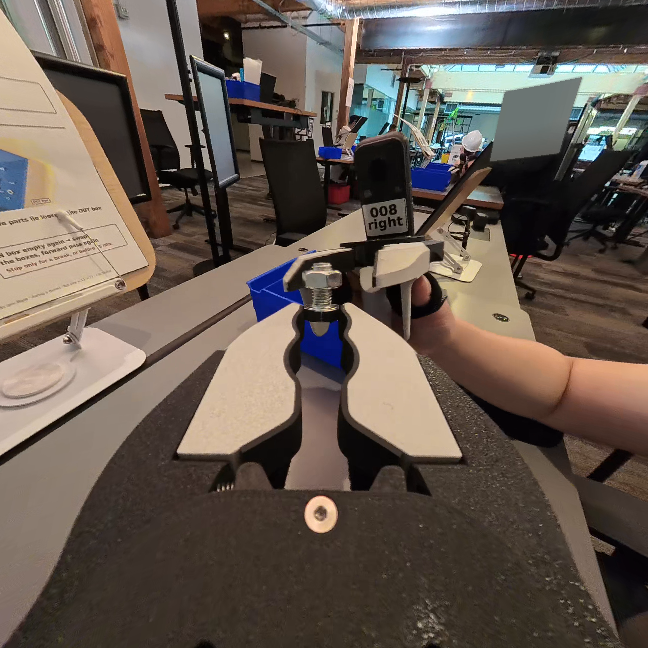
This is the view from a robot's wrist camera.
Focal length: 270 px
i need the depth for the surface at (x=176, y=128)
In m, please. Just the number. 4.44
How far back from the lens is the surface at (x=142, y=396) in m? Just the number. 0.37
Which lies at the greater depth: the surface at (x=614, y=80) or the surface at (x=635, y=331)? surface at (x=614, y=80)
Please determine how far apart the surface at (x=83, y=212) and the surface at (x=614, y=80) are. In m, please. Just the number. 7.99
Who's closer to the camera, the surface at (x=83, y=212) or the surface at (x=623, y=356)? surface at (x=83, y=212)
What is the distance between the camera and the surface at (x=204, y=441) in m? Just the number. 0.07
